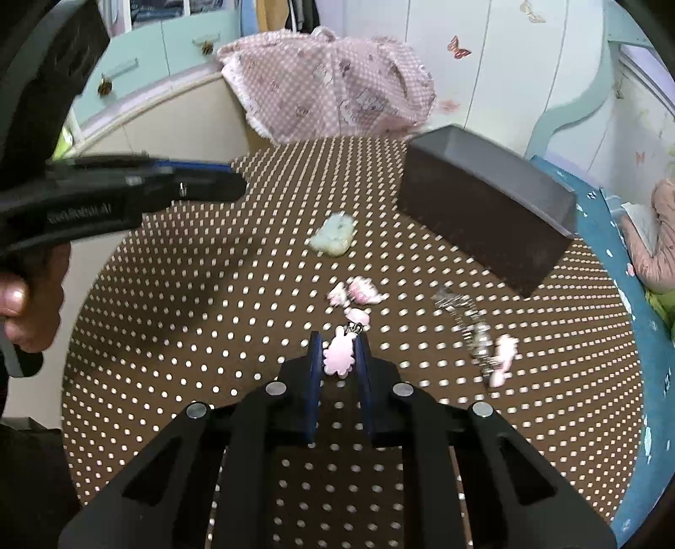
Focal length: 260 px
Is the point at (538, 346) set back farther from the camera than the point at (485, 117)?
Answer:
nope
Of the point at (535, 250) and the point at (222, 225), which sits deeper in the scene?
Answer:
the point at (222, 225)
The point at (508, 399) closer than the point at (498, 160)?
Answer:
yep
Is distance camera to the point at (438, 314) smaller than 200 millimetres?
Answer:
yep
